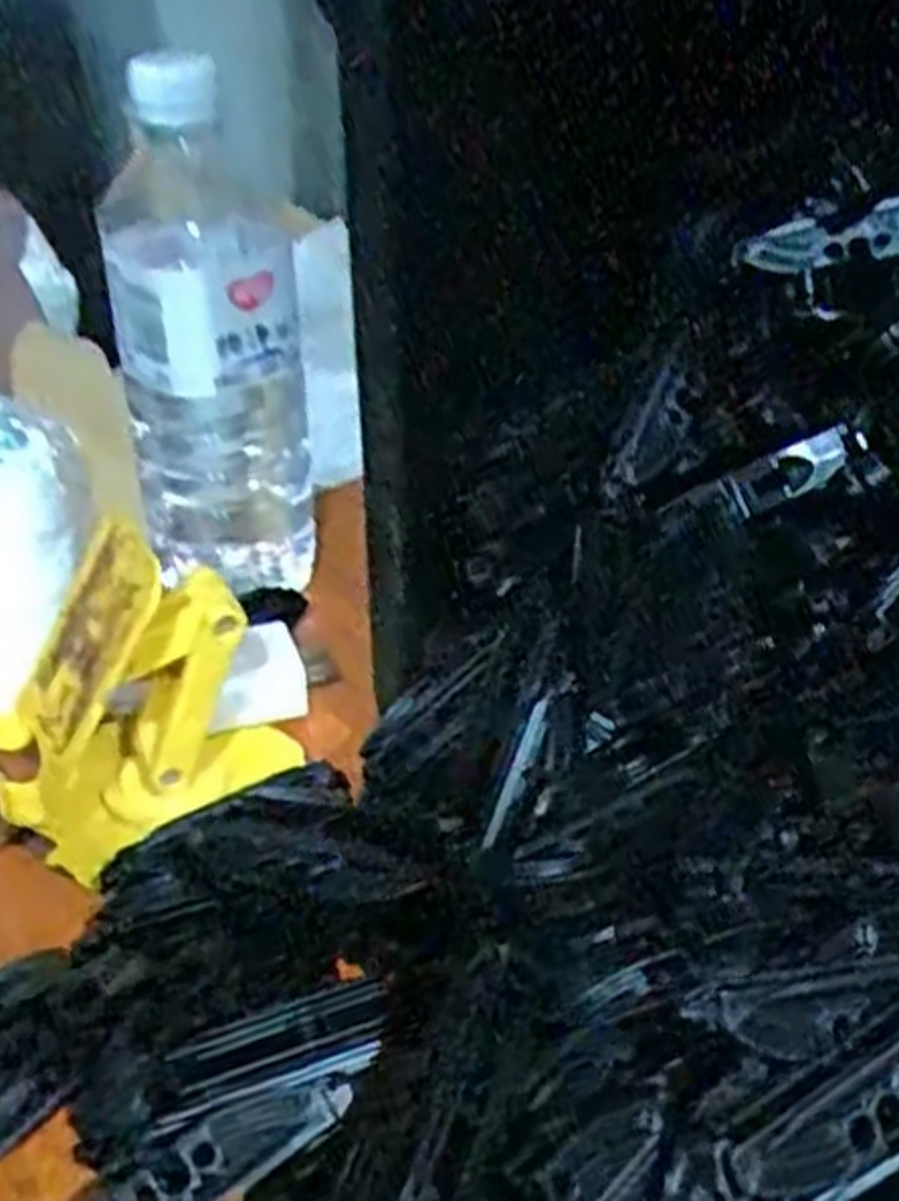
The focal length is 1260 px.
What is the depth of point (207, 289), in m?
0.466
